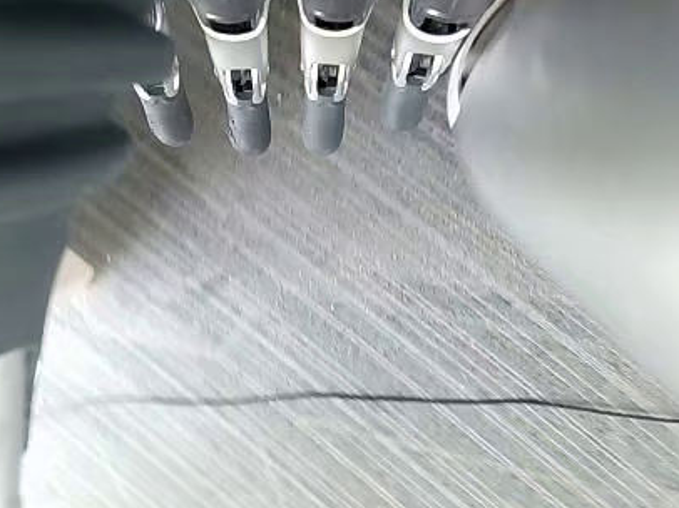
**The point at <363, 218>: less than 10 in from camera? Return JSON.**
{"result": false}

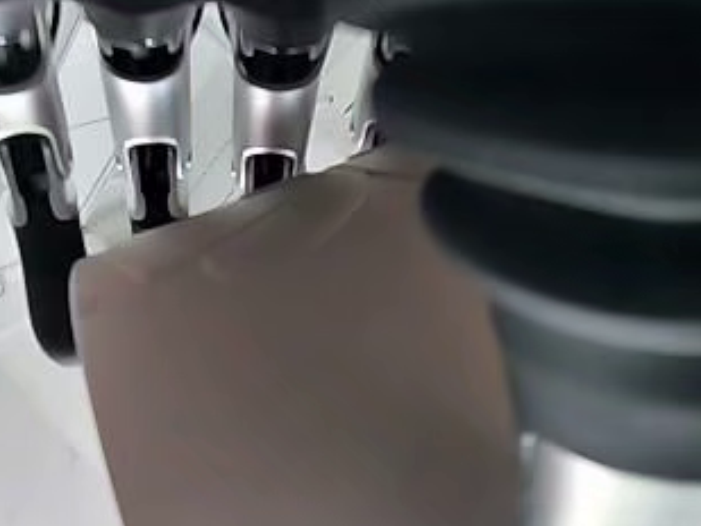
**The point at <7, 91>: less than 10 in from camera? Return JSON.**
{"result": true}

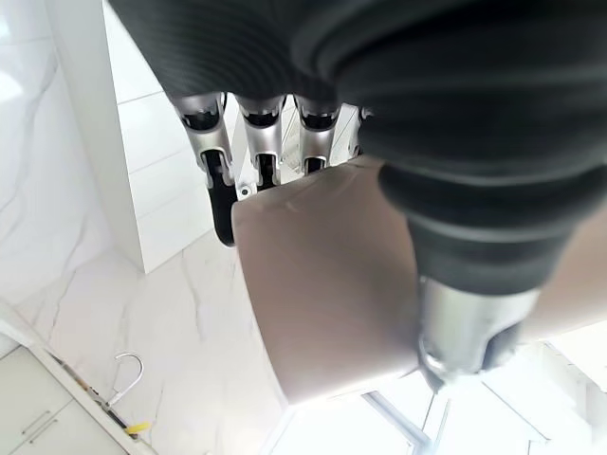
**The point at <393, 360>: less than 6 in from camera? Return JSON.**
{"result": true}

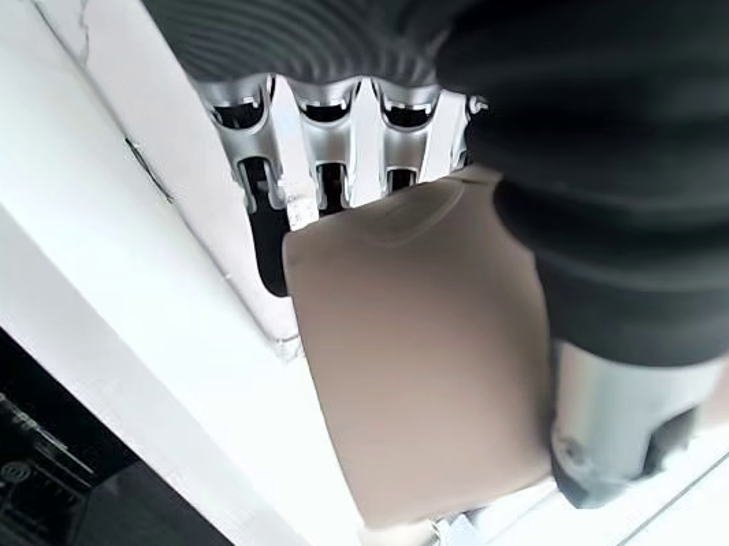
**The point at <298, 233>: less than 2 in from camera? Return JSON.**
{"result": false}

